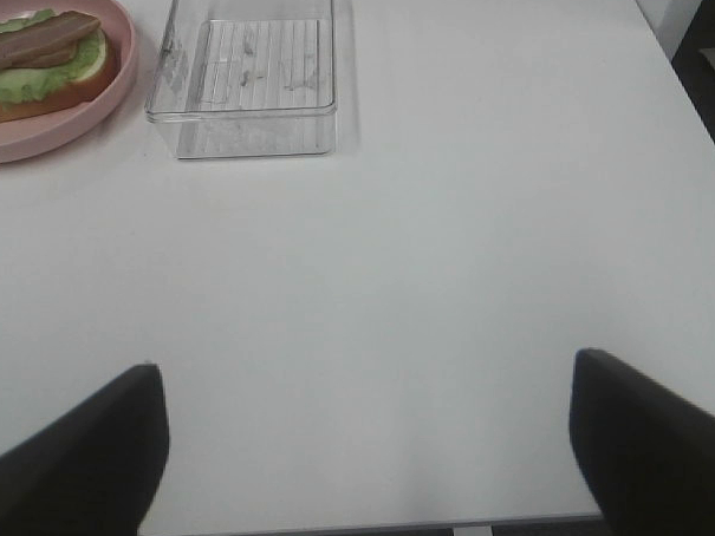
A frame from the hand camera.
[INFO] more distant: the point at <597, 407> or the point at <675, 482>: The point at <597, 407>.
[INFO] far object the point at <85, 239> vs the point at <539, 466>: The point at <85, 239>.
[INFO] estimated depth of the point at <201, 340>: 36 cm.
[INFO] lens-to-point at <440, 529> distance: 31 cm.
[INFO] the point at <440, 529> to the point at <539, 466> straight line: 6 cm.
